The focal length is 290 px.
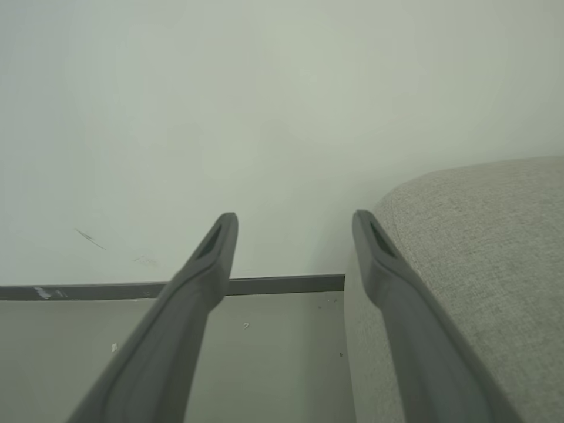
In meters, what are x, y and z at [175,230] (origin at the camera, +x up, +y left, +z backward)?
(-0.032, 0.183, -0.497)

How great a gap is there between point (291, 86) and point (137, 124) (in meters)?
0.211

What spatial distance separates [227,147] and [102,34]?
188 mm

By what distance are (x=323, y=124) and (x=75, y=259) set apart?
1.764 ft

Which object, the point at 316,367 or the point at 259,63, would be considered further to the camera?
the point at 316,367

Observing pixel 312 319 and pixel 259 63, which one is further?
pixel 312 319

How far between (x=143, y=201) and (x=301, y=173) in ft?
0.846

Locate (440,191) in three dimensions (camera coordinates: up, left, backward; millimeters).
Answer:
(16, -126, -232)

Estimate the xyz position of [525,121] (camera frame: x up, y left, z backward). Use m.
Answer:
(0.110, -0.298, -0.348)

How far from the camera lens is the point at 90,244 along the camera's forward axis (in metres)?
0.533

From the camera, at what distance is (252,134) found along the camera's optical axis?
1.256 ft

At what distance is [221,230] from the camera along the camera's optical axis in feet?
0.320

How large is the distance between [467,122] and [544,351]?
12.17 inches

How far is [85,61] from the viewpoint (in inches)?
13.28

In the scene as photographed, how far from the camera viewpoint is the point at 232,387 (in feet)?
1.482

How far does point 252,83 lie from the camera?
34.3cm

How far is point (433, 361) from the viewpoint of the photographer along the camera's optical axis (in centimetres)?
5.8

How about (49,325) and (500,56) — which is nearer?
(500,56)

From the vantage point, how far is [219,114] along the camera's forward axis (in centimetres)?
36.9

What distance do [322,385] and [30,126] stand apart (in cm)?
56.6

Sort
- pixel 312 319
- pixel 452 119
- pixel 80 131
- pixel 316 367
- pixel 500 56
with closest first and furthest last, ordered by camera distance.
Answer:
pixel 500 56 < pixel 452 119 < pixel 80 131 < pixel 316 367 < pixel 312 319

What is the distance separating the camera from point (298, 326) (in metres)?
0.520

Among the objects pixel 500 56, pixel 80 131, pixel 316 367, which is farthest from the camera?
pixel 316 367
